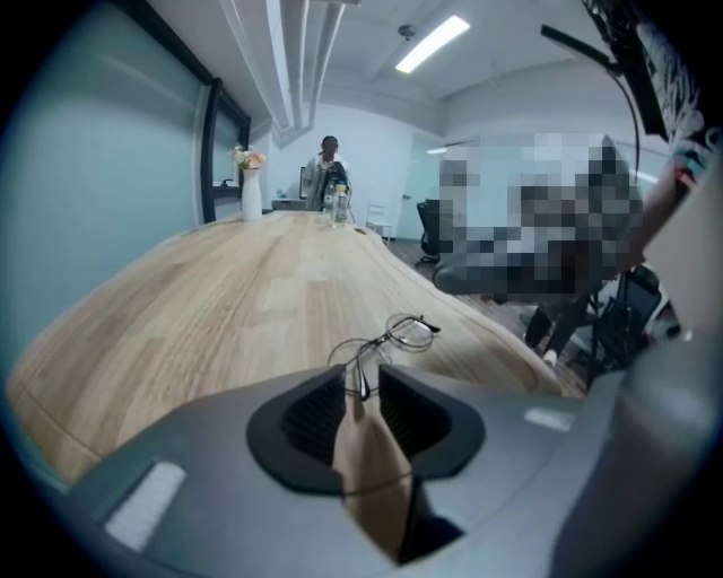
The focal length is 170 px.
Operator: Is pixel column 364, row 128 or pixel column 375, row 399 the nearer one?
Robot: Pixel column 375, row 399 is closer.
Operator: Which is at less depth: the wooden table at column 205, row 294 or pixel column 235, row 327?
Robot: The nearer one is pixel column 235, row 327.
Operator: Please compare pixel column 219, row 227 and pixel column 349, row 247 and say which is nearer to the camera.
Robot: Pixel column 349, row 247 is in front.
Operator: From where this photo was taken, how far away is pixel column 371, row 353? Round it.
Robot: That's 15 cm.
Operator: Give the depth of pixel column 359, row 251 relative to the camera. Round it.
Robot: Its depth is about 43 cm.
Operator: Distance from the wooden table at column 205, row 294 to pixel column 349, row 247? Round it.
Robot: Roughly 34 cm in a straight line.
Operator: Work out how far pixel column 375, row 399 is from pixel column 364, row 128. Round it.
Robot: About 412 cm.
